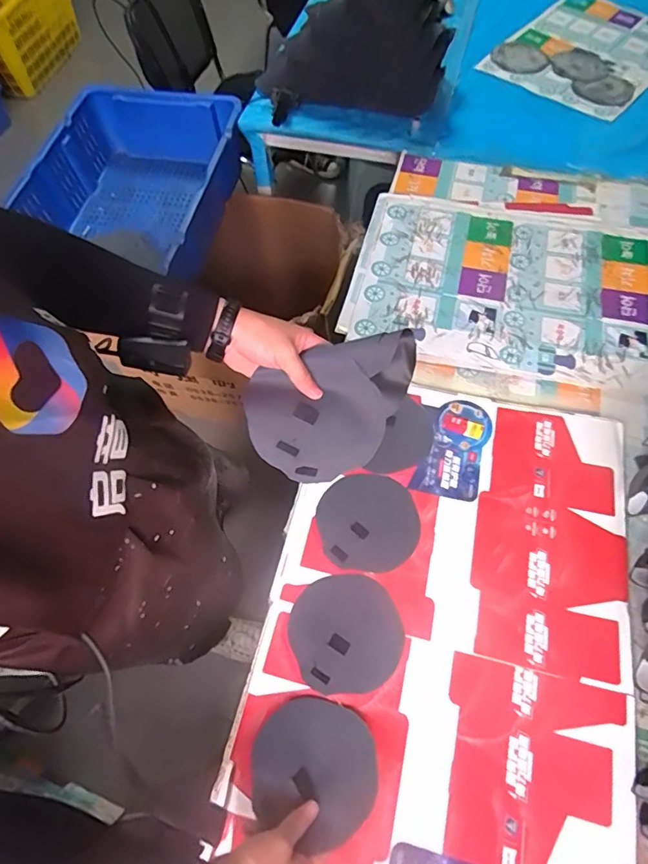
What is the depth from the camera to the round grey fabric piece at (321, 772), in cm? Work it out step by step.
Edges: (311, 695), (311, 856)
Real size across the view ≈ 18.5 cm
Size in pixels = 856 - 695 = 161 px
Focal length ≈ 490 px
Distance from the camera = focal length × real size / size in pixels = 490 × 18.5 / 161 = 56.3 cm
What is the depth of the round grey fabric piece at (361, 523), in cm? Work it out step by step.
Edges: (315, 521), (420, 521)
Real size across the view ≈ 15.4 cm
Size in pixels = 420 - 315 = 105 px
Distance from the camera = focal length × real size / size in pixels = 490 × 15.4 / 105 = 71.9 cm
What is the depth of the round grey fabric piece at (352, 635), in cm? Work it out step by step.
Edges: (345, 574), (345, 693)
Real size across the view ≈ 15.7 cm
Size in pixels = 693 - 574 = 119 px
Distance from the camera = focal length × real size / size in pixels = 490 × 15.7 / 119 = 64.6 cm
